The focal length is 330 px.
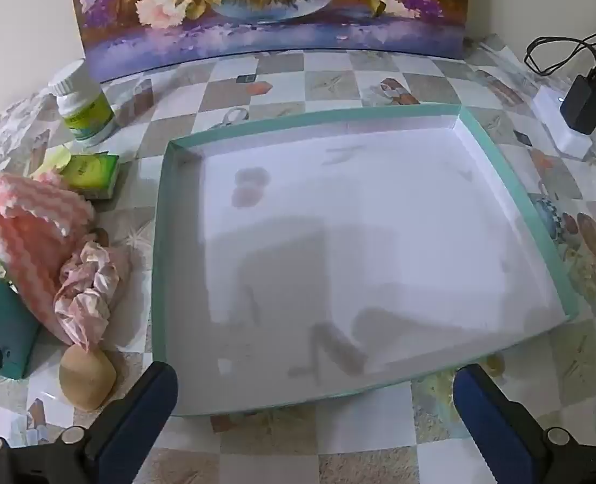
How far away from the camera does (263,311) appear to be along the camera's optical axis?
0.226 m

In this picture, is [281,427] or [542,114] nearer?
[281,427]

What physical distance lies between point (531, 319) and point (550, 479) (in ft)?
0.690

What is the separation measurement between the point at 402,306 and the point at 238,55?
422mm

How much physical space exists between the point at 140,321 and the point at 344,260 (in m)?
0.163

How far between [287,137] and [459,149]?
0.570 feet

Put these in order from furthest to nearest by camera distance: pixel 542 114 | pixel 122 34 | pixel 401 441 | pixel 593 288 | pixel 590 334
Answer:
pixel 122 34 > pixel 542 114 > pixel 593 288 > pixel 590 334 > pixel 401 441

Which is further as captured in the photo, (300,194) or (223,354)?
(300,194)

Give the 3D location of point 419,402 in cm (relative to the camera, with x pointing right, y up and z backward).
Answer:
(7.9, -10.4, -18.8)

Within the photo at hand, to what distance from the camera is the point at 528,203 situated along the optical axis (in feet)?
0.765

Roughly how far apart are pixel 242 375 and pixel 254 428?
0.120 feet

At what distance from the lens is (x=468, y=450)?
0.540ft

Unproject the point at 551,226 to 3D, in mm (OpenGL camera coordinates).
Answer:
(245, 20, -254)

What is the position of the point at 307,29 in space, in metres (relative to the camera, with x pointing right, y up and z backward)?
(0.010, 0.309, -0.411)

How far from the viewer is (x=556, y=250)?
20.7cm

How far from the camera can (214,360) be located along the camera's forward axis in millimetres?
209

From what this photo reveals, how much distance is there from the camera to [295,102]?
0.353m

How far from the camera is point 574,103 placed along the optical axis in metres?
0.280

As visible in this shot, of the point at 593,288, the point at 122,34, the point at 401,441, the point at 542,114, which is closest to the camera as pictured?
the point at 401,441

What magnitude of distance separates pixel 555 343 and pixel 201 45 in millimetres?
562

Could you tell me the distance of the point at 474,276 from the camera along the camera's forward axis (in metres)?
0.229

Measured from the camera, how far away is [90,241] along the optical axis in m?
0.249
